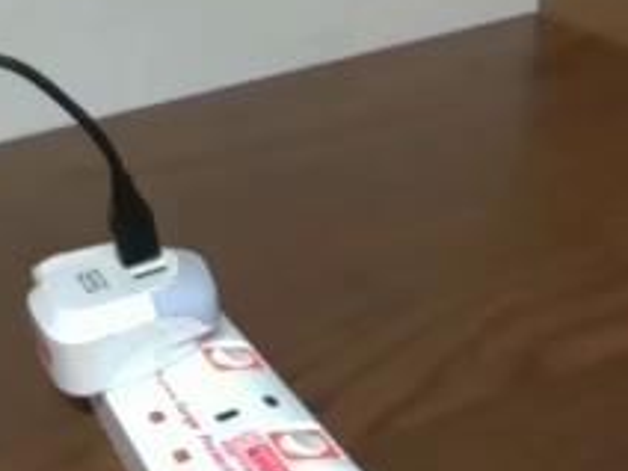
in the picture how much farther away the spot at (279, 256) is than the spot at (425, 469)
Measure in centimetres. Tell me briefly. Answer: The spot at (279, 256) sits 12.9 cm further back.
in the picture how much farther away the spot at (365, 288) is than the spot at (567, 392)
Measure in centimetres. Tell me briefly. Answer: The spot at (365, 288) sits 6.4 cm further back.
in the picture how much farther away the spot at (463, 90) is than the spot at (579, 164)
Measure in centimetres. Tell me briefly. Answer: The spot at (463, 90) sits 9.6 cm further back.
